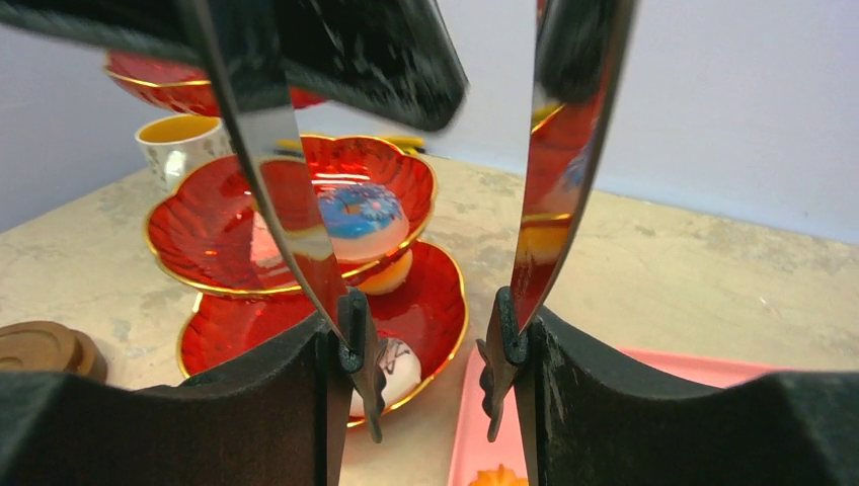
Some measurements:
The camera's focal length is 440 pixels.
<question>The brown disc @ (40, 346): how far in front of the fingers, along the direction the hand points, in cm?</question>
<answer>7.5 centimetres</answer>
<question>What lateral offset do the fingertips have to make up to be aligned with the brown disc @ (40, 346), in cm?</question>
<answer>31.5 centimetres left</answer>
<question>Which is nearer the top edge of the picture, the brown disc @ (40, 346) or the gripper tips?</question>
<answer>the gripper tips</answer>
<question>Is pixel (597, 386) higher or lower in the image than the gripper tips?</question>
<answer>lower</answer>
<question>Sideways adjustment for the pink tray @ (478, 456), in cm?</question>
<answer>3.0 centimetres right</answer>
